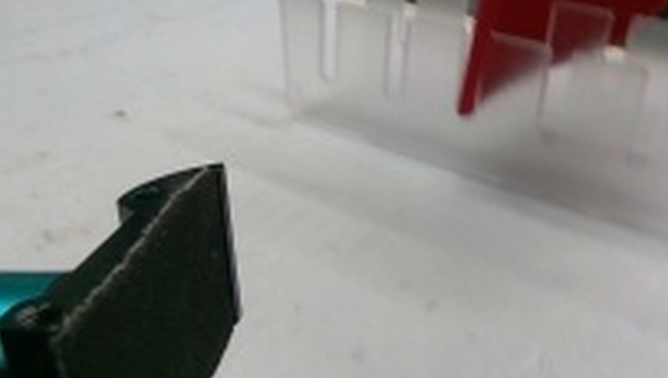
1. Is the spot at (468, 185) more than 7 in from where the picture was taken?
yep
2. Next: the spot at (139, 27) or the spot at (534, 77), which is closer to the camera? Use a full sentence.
Of the spot at (139, 27) and the spot at (534, 77), the lower depth value goes to the spot at (534, 77).
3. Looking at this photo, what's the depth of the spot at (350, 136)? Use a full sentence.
The camera sees the spot at (350, 136) at a depth of 14.0 in.
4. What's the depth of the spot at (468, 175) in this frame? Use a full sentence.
The z-distance from the camera to the spot at (468, 175) is 12.3 in.
